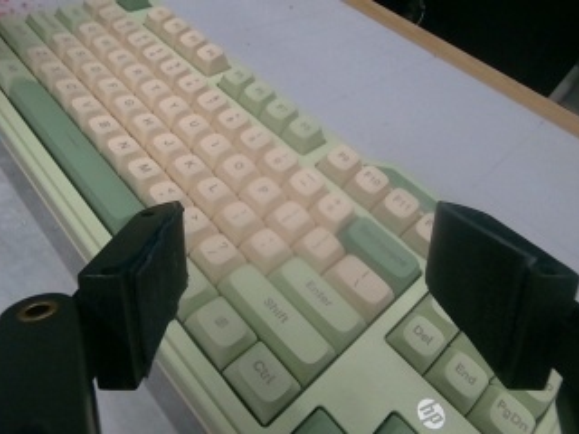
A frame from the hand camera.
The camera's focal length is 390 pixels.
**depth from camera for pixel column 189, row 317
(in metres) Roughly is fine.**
I'd estimate 0.15 metres.

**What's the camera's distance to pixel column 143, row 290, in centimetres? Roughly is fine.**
It's about 7 centimetres away.

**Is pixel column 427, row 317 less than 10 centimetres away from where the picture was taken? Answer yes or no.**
No

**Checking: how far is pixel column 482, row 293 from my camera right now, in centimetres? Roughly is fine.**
It's roughly 8 centimetres from the lens.

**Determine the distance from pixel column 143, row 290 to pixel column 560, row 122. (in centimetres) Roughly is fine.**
Approximately 44 centimetres.

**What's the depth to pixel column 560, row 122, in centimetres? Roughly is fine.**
I'd say 38 centimetres.

